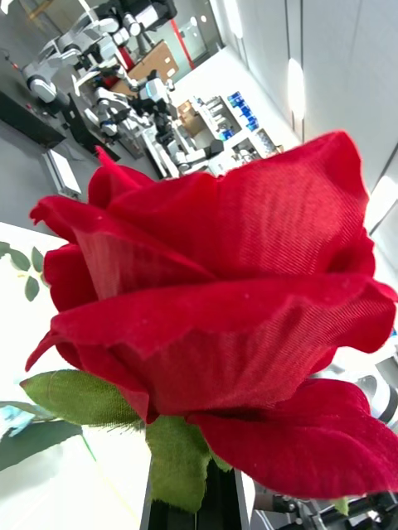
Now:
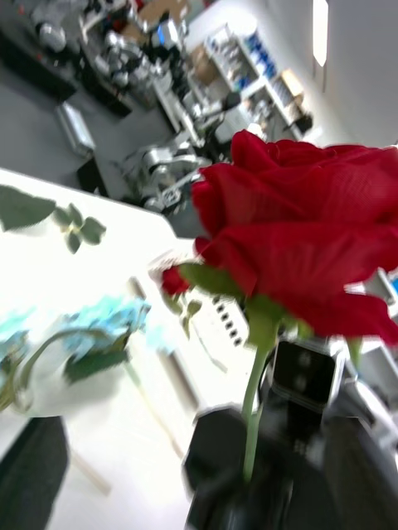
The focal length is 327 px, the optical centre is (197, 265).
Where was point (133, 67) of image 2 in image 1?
[122, 118]
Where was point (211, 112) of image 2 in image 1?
[196, 159]
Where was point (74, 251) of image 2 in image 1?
[31, 298]
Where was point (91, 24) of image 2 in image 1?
[84, 80]
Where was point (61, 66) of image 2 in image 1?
[51, 116]
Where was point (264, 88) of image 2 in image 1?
[247, 138]
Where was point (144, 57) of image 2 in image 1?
[132, 109]
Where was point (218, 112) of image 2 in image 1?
[202, 159]
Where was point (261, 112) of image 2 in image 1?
[244, 158]
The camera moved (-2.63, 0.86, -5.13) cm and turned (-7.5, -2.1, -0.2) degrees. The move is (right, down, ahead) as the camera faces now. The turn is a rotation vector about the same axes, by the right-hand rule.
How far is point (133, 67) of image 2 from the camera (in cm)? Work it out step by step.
In image 1: (122, 118)
Lens distortion: small
With the camera's turn undone = (122, 118) rotated by (7.5, 2.1, 0.2) degrees = (130, 64)
Disparity in x = 130 - 133 = -3 px, too small to triangulate
Estimated depth ≈ 363.1 cm
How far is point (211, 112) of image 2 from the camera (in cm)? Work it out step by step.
In image 1: (196, 159)
Lens distortion: small
With the camera's turn undone = (196, 159) rotated by (7.5, 2.1, 0.2) degrees = (209, 109)
Disparity in y = 109 - 112 = -3 px, too small to triangulate
Estimated depth ≈ 237.4 cm
